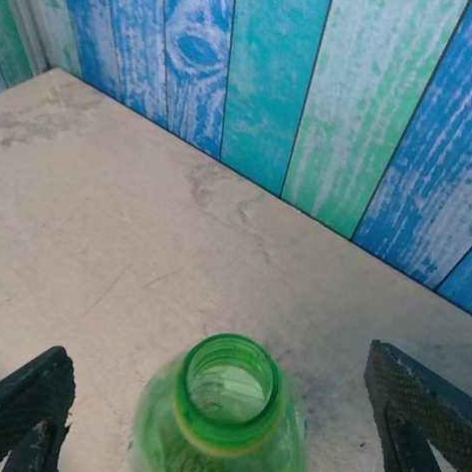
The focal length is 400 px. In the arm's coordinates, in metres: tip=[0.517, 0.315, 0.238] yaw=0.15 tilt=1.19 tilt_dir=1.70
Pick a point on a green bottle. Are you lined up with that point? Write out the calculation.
Green bottle: pixel (224, 415)
Going straight down, the gripper lands at: (217, 391)
Error right in the image: about 0.001 m
Error up in the image: about -0.006 m
Image right, in the arm's axes = (cos(yaw), sin(yaw)) = (cos(0.15), sin(0.15)) = (0.989, 0.149)
Image up, in the arm's axes = (-sin(yaw), cos(yaw)) = (-0.149, 0.989)
Move = error right * image right + error up * image up = 0.001 * (0.989, 0.149) + (-0.006) * (-0.149, 0.989) = (0.002, -0.006) m
New position = tip + move = (0.517, 0.315) + (0.002, -0.006) = (0.519, 0.309) m
Length of the move = sqrt(0.002^2 + (-0.006)^2) = 0.006 m
Lined up (within 0.02 m)? 0.006 < 0.02, so yes
